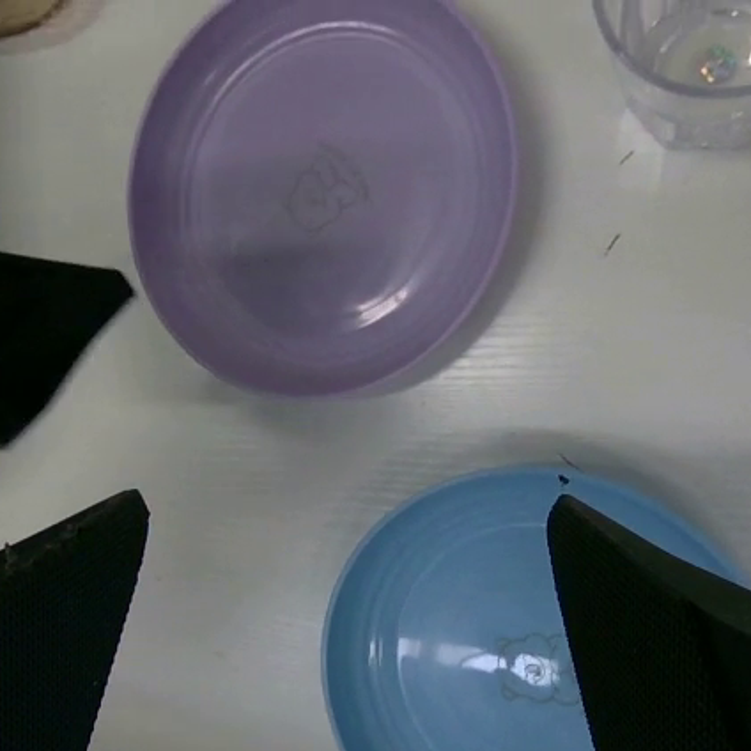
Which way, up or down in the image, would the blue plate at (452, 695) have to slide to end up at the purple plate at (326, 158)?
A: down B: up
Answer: B: up
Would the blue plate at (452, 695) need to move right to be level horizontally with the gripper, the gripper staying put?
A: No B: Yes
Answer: A: No
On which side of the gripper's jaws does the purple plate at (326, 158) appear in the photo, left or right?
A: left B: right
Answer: A: left
